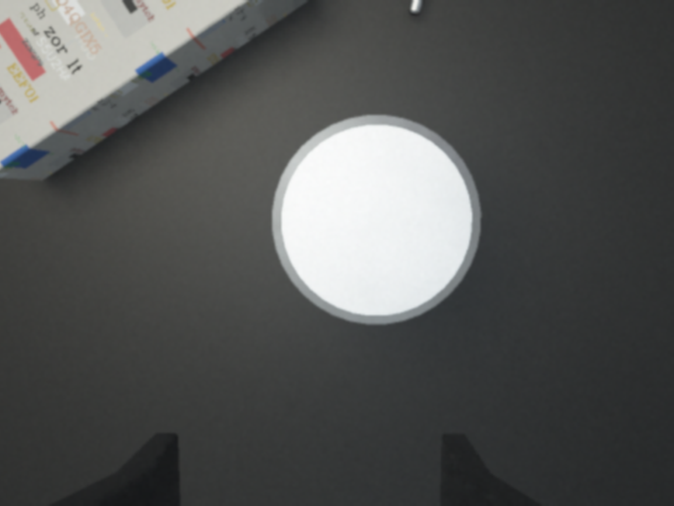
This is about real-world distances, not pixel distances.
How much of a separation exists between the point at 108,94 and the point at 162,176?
2.31 inches

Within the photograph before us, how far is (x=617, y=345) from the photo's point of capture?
0.32 m

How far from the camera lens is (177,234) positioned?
0.32 meters

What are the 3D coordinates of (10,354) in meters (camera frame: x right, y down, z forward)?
(-0.178, 0.055, 0.327)

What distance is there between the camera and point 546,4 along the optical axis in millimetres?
301

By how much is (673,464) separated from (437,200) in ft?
0.77

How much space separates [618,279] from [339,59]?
0.19m

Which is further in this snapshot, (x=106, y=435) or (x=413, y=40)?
(x=106, y=435)

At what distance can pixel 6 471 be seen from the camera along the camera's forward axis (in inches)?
13.11

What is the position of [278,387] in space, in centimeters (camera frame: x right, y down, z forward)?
(-3.2, 7.4, 32.4)

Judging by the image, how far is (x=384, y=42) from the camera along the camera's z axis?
0.30m

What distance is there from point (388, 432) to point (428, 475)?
3.4cm

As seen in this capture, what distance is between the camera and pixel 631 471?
0.32 m

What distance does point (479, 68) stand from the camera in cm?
30.5

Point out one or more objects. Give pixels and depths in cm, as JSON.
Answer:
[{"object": "can", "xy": [377, 219], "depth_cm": 20.4}]

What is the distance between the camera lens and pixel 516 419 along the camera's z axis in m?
0.32

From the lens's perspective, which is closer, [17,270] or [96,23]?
[96,23]
